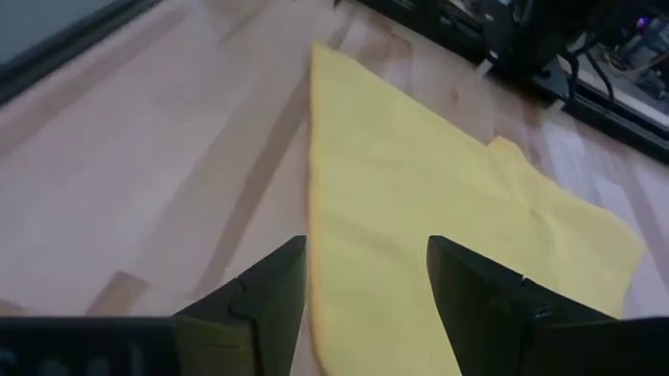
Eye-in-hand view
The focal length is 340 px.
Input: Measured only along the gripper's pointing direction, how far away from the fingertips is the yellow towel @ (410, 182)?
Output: 5.8 in.
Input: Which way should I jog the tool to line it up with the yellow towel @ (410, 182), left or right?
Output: Right.
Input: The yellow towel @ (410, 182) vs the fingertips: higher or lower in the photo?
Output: Higher.
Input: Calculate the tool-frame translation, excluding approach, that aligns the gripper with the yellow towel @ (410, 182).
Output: Right by 1.8 in, down by 1.2 in.
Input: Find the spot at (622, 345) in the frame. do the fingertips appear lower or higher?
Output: Higher.
